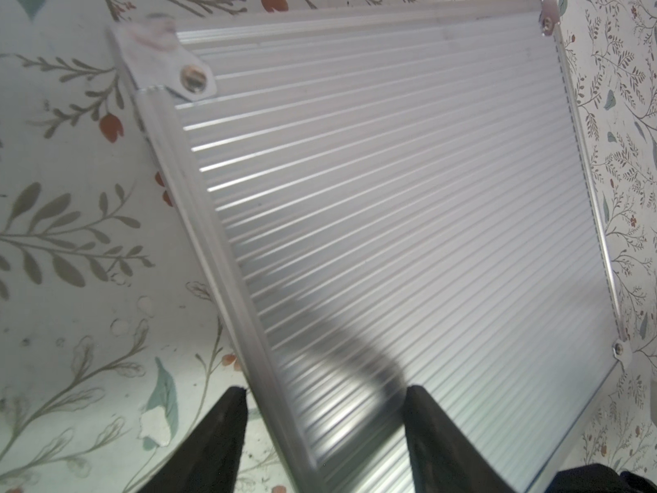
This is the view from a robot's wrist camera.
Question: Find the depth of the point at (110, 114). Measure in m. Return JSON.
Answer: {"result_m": 0.114}

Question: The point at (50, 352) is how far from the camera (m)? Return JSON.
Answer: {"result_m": 0.104}

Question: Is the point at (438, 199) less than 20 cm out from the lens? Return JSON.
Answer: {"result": true}

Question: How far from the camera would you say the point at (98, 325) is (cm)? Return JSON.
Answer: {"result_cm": 11.0}

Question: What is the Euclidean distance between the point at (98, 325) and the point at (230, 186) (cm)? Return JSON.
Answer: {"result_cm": 8.8}

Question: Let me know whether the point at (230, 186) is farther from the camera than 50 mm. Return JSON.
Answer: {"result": true}

